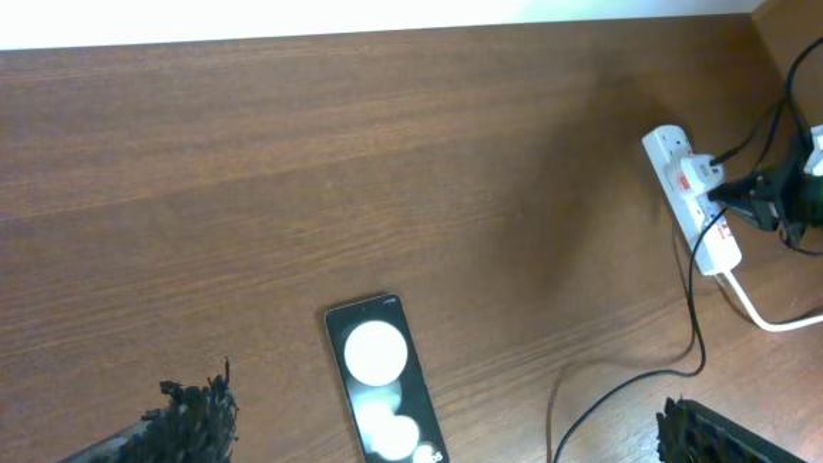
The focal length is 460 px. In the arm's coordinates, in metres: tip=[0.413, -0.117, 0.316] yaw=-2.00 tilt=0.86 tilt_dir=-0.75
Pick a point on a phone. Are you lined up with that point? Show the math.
Phone: pixel (403, 448)
Spot straight below the gripper: (316, 422)
Offset right in the image ≈ 0.075 m
Offset up in the image ≈ -0.019 m
Image right, in the arm's axes = (cos(yaw), sin(yaw)) = (cos(-2.00), sin(-2.00)) = (-0.416, -0.909)
Image up, in the arm's axes = (-sin(yaw), cos(yaw)) = (0.909, -0.416)
Move = offset right × image right + offset up × image up = 0.075 × (-0.416, -0.909) + (-0.019) × (0.909, -0.416) = (-0.048, -0.060) m
New position = tip + move = (0.413, -0.117) + (-0.048, -0.060) = (0.365, -0.177) m
Distance to move = √((-0.048)² + (-0.060)²) = 0.077 m
Lined up (within 0.02 m)? 0.077 ≥ 0.02, so no
